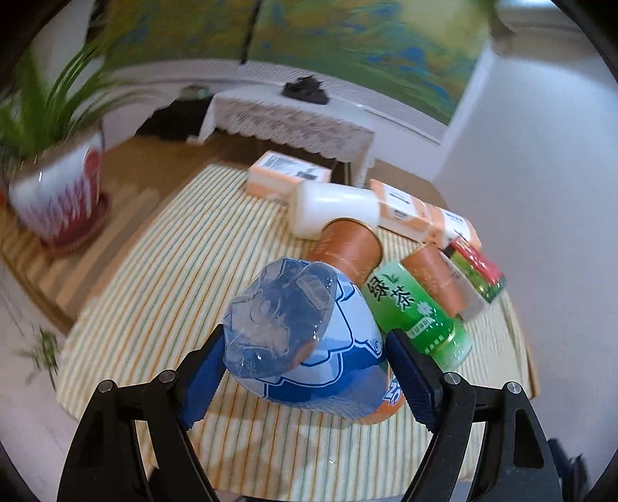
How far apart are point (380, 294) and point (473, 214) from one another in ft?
4.177

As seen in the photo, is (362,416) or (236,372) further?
(362,416)

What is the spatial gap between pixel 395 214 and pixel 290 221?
0.543ft

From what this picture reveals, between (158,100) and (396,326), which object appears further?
(158,100)

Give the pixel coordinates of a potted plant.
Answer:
[58,193]

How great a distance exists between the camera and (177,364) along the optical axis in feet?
0.526

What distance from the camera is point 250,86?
3.407ft

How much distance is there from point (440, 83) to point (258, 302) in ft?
5.903

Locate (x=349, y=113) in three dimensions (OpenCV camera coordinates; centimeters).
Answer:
(18.7, -72.5, 98.2)

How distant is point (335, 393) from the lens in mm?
79

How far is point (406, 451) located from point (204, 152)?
50.43 inches

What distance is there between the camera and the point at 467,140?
1192mm

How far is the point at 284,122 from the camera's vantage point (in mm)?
851

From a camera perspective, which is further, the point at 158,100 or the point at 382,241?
the point at 158,100

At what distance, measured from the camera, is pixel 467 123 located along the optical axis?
46.70 inches

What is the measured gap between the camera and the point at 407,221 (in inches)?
13.61

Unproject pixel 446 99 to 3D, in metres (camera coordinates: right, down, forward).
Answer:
(0.932, -1.121, 1.146)

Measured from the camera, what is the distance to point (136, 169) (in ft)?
2.600
